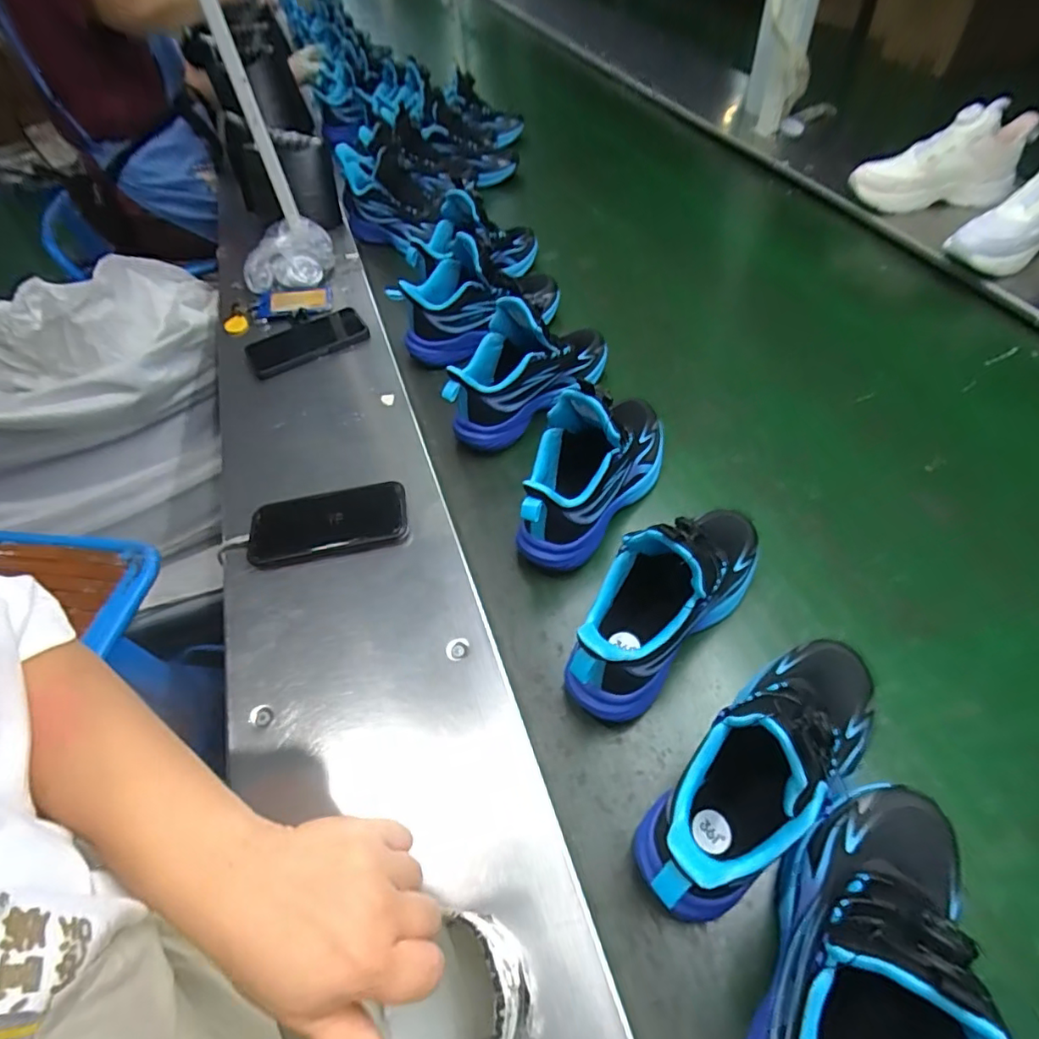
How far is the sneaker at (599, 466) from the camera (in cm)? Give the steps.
Edge pixels: (621, 401), (558, 573)
Actual size across the line of sight ≈ 18.5 cm
Apparent size = √((621 - 558)² + (573 - 401)²) = 183 px
Focal length ≈ 560 px
Distance from the camera = focal length · actual size / apparent size = 560 · 18.5 / 183 = 56.6 cm
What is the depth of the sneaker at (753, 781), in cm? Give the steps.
Edge pixels: (856, 650), (665, 911)
Actual size across the line of sight ≈ 21.8 cm
Apparent size = √((856 - 665)² + (911 - 650)²) = 323 px
Distance from the camera = focal length · actual size / apparent size = 560 · 21.8 / 323 = 37.8 cm
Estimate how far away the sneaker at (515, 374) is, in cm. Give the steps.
Edge pixels: (578, 329), (483, 452)
Actual size across the line of sight ≈ 18.5 cm
Apparent size = √((578 - 483)² + (452 - 329)²) = 155 px
Distance from the camera = focal length · actual size / apparent size = 560 · 18.5 / 155 = 66.8 cm
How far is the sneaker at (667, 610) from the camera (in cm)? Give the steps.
Edge pixels: (740, 512), (574, 703)
Actual size across the line of sight ≈ 21.0 cm
Apparent size = √((740 - 574)² + (703 - 512)²) = 253 px
Distance from the camera = focal length · actual size / apparent size = 560 · 21.0 / 253 = 46.5 cm
